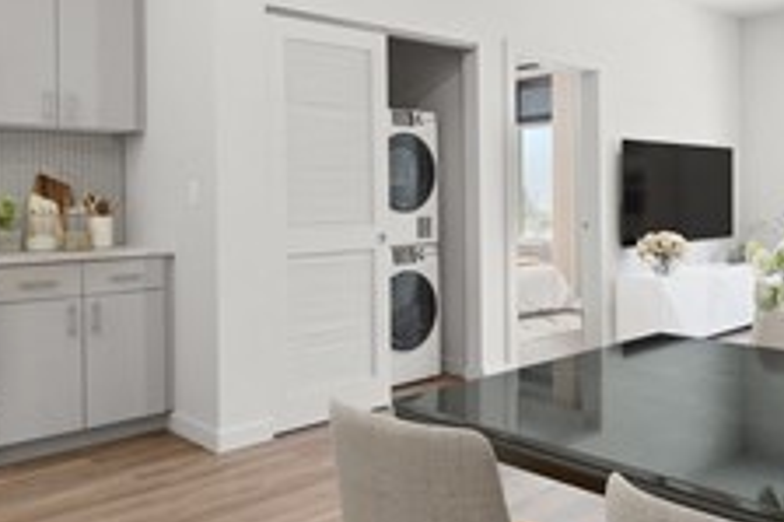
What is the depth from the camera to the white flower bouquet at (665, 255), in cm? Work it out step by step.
Edges: (635, 246), (689, 246)
Real size across the line of sight ≈ 37.5 cm
Apparent size = 689 − 635 = 54 px
Focal length ≈ 830 px
Depth = focal length × real size ÷ apparent size = 830 × 37.5 ÷ 54 = 576.4 cm
